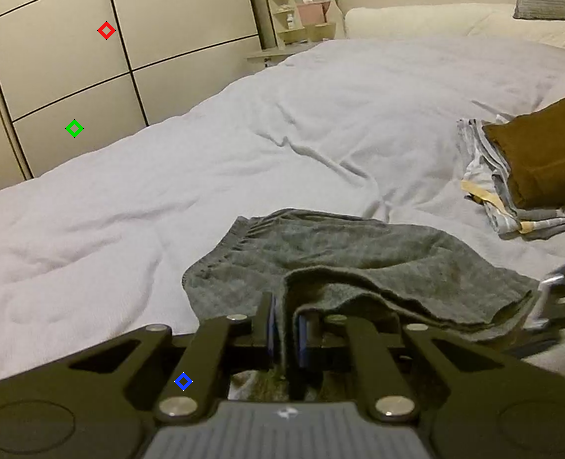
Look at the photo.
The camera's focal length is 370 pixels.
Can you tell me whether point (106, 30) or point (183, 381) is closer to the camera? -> point (183, 381)
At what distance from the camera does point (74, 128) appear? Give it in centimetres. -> ~179.7 cm
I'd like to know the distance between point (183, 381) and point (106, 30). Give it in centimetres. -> ~223.9 cm
